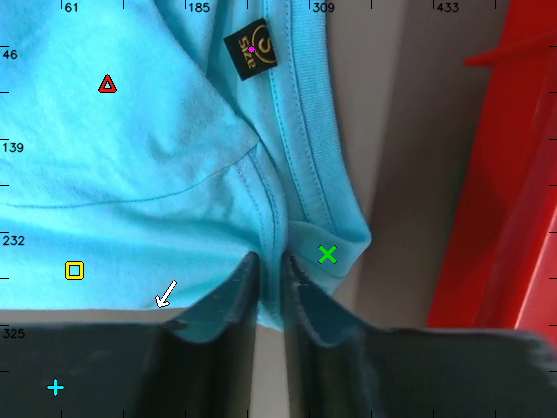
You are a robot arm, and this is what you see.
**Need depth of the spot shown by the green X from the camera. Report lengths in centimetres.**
14.5 centimeters.

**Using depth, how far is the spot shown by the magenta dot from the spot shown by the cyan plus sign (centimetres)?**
12.0 centimeters.

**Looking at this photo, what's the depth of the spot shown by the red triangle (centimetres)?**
12.7 centimeters.

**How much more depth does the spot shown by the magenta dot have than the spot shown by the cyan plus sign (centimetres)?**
9.3 centimeters.

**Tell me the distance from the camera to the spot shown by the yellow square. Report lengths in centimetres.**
14.8 centimeters.

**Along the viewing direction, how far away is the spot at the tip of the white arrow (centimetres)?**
15.6 centimeters.

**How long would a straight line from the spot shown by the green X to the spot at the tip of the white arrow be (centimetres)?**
8.0 centimeters.

